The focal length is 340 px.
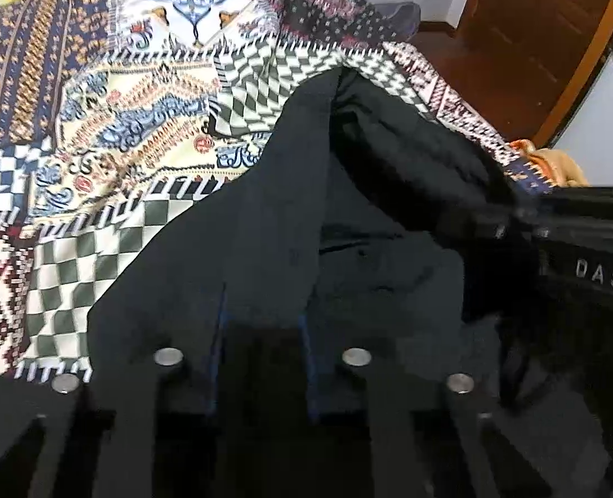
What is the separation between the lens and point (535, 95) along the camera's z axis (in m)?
1.39

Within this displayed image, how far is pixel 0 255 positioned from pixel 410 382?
0.27m

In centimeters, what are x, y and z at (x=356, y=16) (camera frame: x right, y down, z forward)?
(8.9, -35.1, 43.5)

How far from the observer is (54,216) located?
0.17 m

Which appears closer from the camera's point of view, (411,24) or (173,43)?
(173,43)

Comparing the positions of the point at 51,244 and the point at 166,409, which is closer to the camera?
the point at 166,409

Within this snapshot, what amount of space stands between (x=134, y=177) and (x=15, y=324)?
0.442 ft

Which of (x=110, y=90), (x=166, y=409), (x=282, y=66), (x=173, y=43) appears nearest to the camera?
(x=166, y=409)

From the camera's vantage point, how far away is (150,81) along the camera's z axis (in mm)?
283

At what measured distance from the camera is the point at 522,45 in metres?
1.31

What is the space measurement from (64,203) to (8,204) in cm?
7.2

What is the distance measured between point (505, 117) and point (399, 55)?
1352 mm

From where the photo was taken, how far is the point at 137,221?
17.6cm

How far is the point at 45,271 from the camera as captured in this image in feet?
0.53

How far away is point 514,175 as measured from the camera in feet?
1.03

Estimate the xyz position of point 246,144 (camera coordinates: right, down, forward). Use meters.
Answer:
(-0.040, -0.070, 0.219)

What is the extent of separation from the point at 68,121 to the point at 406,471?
33.0cm

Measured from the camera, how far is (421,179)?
169mm

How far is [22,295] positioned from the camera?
0.17 meters

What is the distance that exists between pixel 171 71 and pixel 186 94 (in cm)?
4.0

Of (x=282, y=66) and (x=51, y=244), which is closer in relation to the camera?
(x=51, y=244)

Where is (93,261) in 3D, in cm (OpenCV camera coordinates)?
(-11.7, 1.0, 16.5)

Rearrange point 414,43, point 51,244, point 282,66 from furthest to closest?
point 414,43 > point 282,66 > point 51,244
